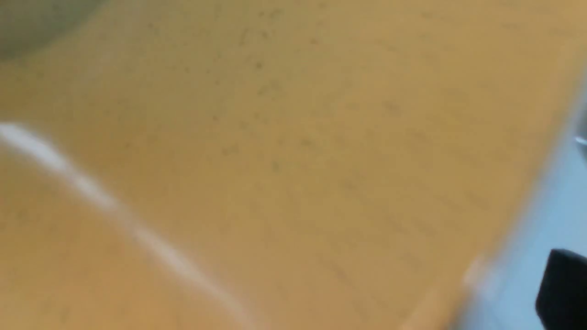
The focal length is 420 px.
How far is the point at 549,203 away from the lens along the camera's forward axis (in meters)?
0.171

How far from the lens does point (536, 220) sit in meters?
0.170

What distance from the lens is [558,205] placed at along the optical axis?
0.172 meters

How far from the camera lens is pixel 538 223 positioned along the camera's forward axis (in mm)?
171

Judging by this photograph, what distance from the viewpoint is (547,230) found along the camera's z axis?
0.565 feet

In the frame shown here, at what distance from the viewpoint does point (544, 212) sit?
0.171 meters

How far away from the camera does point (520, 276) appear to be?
6.70 inches

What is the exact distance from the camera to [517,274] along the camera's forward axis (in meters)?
0.170

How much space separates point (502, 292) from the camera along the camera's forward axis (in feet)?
0.553
